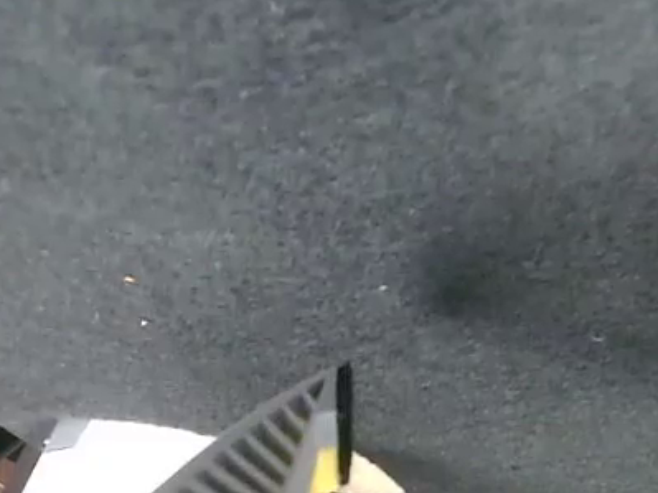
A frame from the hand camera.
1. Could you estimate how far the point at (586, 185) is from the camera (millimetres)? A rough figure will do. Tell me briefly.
Close to 114 mm.
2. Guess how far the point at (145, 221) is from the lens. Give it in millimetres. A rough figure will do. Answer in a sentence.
That's 139 mm.
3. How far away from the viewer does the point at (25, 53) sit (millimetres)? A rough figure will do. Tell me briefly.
Depth: 117 mm.
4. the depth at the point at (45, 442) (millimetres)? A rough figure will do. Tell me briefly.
211 mm, roughly.
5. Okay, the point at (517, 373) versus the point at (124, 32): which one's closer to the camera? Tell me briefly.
the point at (124, 32)
